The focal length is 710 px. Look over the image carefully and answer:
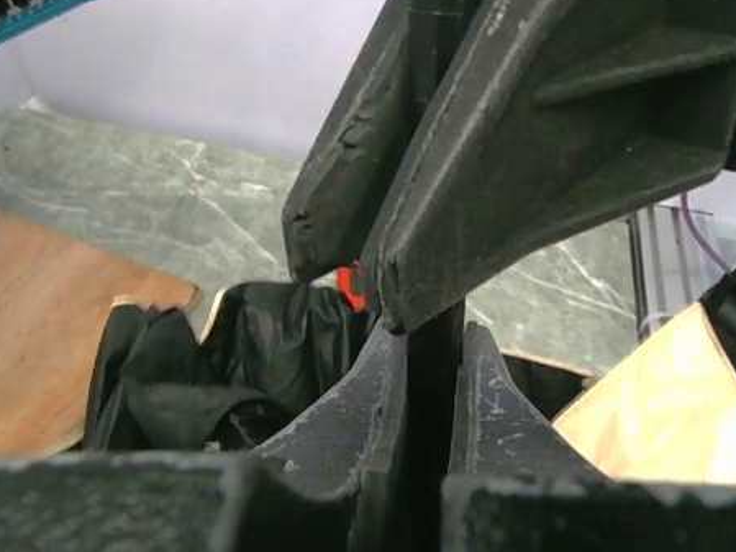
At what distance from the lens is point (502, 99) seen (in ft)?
0.29

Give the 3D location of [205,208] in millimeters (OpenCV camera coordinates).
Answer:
(-159, -68, 741)

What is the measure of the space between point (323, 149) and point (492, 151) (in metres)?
0.02

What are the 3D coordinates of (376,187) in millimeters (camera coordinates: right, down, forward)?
(1, -12, 96)

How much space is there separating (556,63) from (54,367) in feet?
1.82

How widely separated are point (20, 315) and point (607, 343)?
0.50 metres

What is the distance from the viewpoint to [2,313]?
0.61m

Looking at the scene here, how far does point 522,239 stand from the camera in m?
0.11

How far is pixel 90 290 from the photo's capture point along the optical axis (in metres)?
0.64

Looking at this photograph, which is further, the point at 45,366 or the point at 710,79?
the point at 45,366

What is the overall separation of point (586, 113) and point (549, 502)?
8.9cm

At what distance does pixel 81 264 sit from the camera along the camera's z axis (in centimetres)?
65.9

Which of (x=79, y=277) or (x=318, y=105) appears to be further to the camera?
(x=318, y=105)

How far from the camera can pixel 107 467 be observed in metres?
0.04

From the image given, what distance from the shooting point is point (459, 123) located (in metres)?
0.09

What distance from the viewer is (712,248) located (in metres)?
0.73

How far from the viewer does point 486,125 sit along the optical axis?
89mm

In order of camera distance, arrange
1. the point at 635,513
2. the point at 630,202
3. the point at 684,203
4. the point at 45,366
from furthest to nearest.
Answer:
the point at 684,203 → the point at 45,366 → the point at 630,202 → the point at 635,513

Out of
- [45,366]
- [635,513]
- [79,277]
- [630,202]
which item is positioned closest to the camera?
[635,513]

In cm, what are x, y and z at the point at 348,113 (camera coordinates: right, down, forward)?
(-0.2, -2.2, 9.6)

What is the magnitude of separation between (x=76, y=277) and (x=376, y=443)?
612 millimetres

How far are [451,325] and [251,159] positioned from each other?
28.34 inches

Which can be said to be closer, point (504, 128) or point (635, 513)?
point (635, 513)
